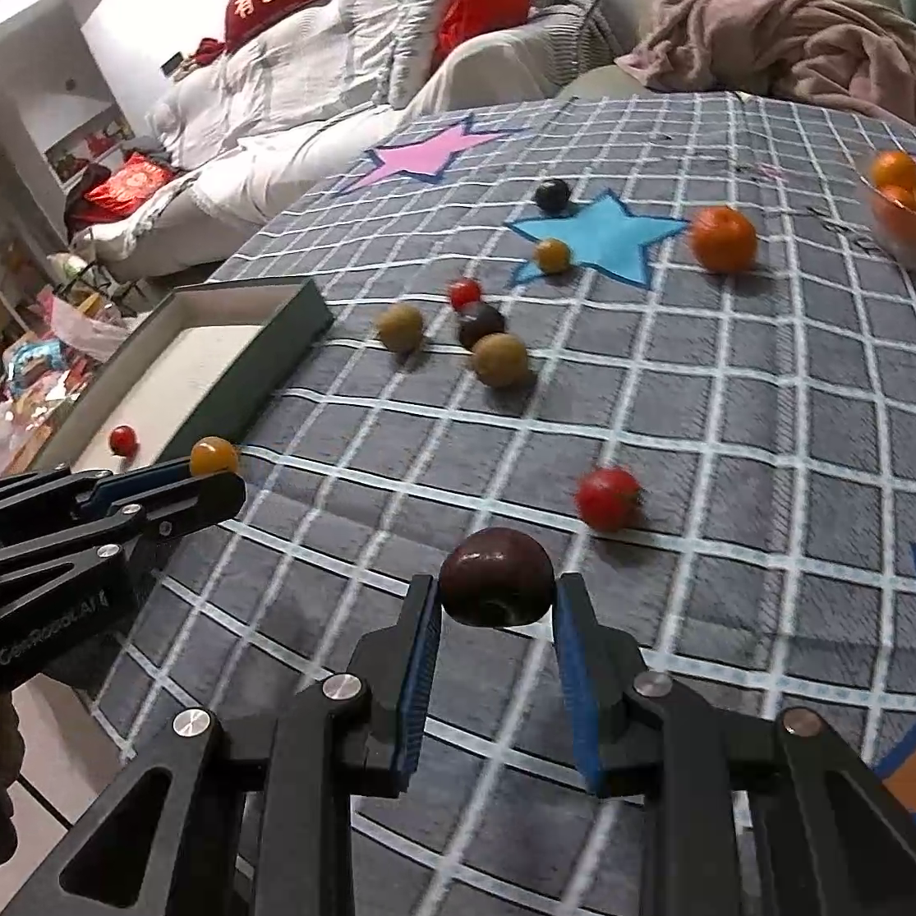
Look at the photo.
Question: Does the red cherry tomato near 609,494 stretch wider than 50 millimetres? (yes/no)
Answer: No

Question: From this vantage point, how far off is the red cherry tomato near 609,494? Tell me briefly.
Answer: Depth: 166 millimetres.

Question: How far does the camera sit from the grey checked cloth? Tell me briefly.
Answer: Depth: 180 millimetres.

